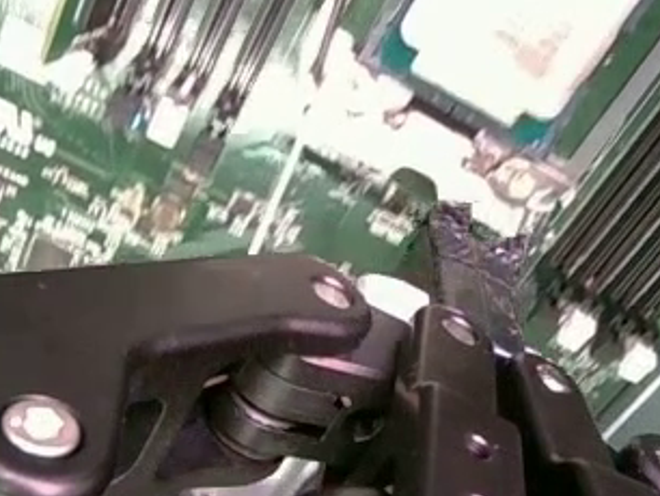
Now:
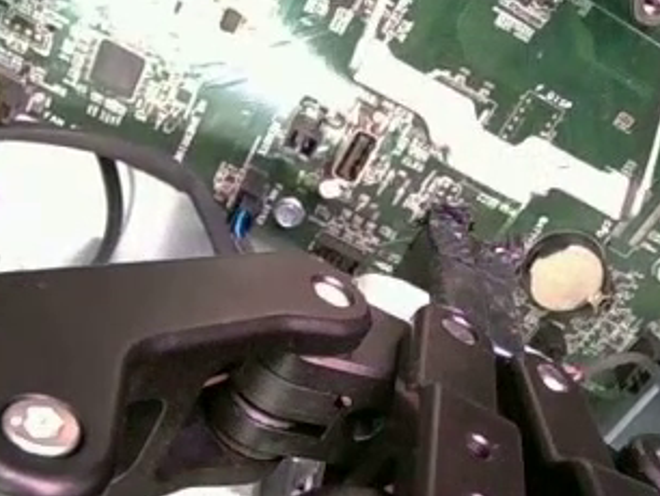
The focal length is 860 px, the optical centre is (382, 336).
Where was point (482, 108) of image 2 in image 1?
hidden
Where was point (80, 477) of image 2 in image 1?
on the gripper
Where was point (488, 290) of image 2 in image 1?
on the gripper
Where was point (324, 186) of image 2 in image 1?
hidden
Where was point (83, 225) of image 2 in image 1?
hidden
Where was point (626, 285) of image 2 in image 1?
hidden
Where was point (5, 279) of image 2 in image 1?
on the gripper
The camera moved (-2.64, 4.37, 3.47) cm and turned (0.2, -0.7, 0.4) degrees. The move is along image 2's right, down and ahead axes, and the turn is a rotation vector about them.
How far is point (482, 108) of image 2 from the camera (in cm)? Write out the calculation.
Match in image 1: hidden, so can't triangulate
Depth ≈ 20.5 cm
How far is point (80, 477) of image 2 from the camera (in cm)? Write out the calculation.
Match in image 1: it moves with the camera, so can't triangulate
Depth ≈ 6.9 cm
